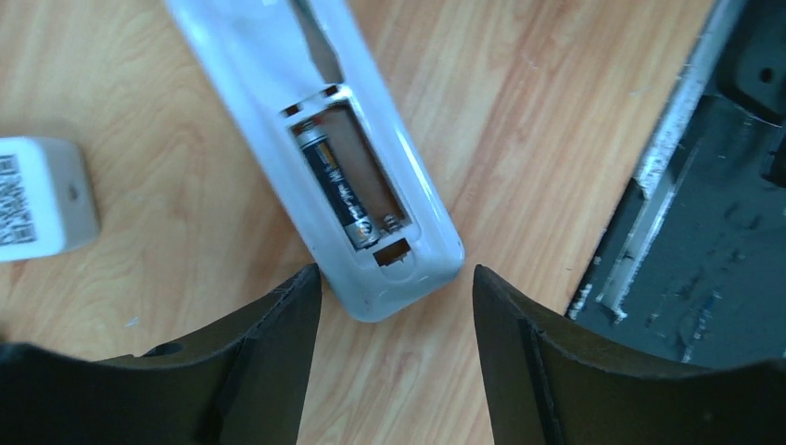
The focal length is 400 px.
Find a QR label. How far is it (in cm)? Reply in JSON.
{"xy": [18, 231], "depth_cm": 11.5}
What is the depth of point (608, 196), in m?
0.170
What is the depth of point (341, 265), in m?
0.134
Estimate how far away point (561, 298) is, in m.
0.174
